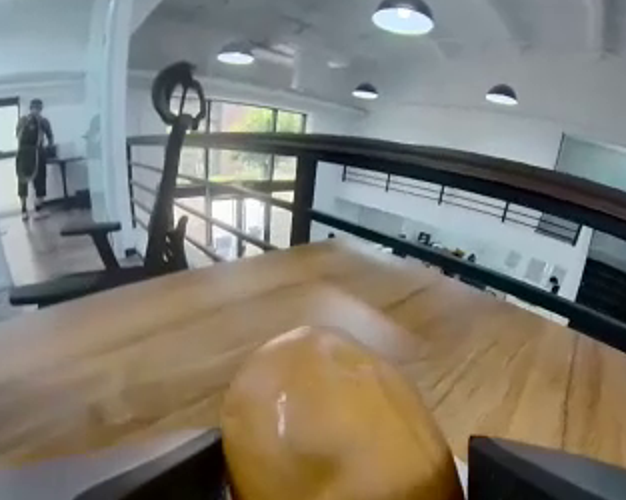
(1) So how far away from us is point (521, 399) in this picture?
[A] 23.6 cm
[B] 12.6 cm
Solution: A
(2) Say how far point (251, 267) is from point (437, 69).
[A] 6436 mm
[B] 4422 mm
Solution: A
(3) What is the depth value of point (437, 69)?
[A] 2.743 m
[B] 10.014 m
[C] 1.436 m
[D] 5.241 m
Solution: D
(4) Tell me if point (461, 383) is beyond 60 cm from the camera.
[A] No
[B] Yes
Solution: A
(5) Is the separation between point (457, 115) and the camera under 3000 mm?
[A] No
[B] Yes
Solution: A
